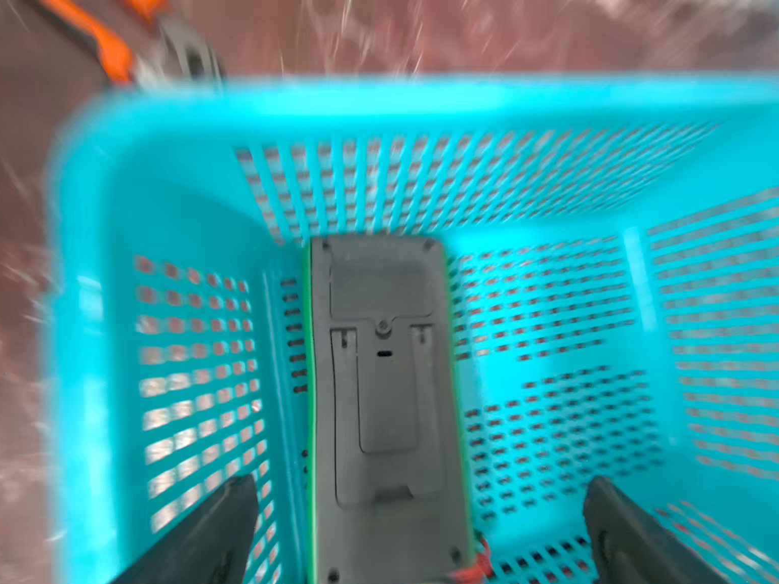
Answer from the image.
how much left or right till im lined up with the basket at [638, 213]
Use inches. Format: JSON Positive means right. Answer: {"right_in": 6.7}
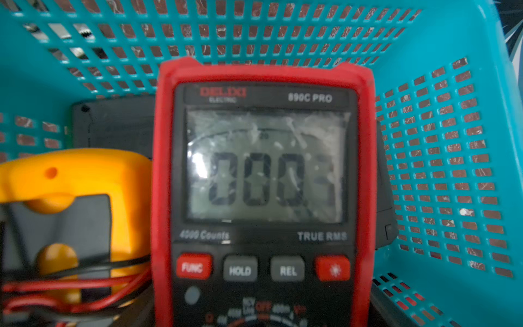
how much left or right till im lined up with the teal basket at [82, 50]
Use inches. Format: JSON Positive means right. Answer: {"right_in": -4.2}
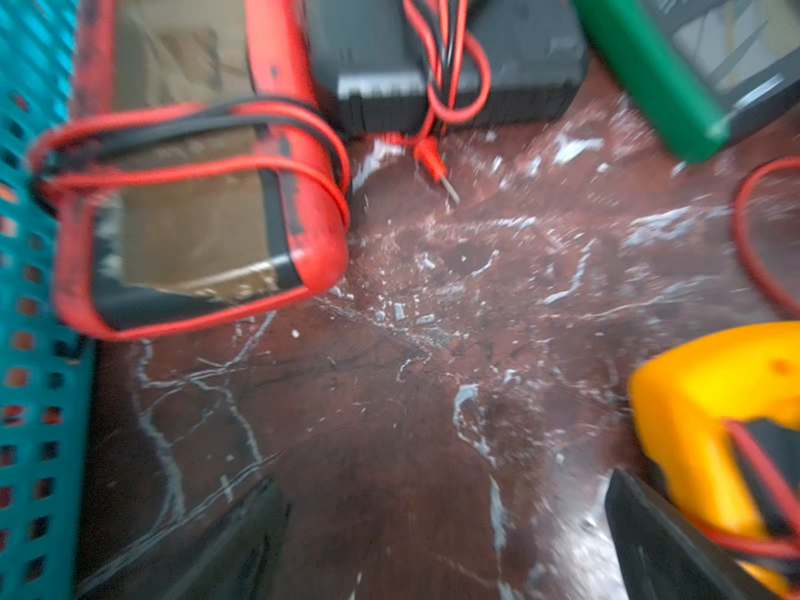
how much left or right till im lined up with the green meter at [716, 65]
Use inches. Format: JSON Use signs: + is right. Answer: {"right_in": 4.6}
